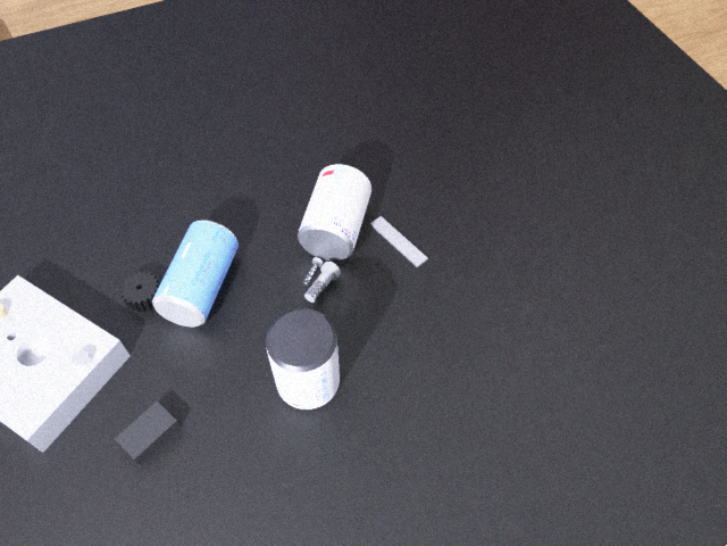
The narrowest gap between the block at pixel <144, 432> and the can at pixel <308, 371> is 5 inches.
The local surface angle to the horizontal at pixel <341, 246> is 89 deg.
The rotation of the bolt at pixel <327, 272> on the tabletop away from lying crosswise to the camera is 58 deg.
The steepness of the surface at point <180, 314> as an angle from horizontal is 90 deg.
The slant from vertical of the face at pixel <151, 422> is 90 deg.
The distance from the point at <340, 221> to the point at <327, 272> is 3 inches.
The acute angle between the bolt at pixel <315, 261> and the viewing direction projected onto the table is 23 deg.
